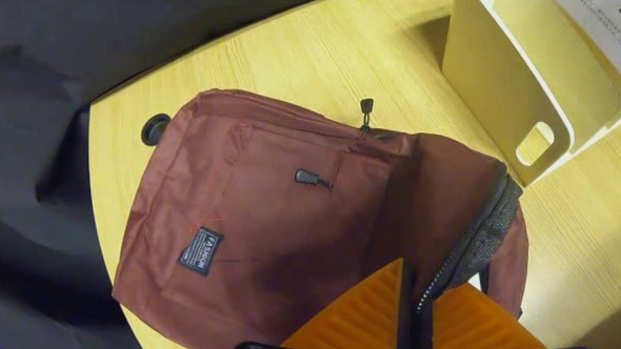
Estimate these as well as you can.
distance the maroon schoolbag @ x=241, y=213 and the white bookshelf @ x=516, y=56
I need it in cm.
I get 30.2 cm.

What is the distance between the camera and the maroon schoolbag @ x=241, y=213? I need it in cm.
32.2 cm, roughly.

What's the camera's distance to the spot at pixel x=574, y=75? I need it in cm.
It's about 25.0 cm away.

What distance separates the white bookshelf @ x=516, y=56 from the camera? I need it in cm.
Maybe 23.2 cm.

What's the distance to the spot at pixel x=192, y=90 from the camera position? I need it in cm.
Approximately 48.0 cm.

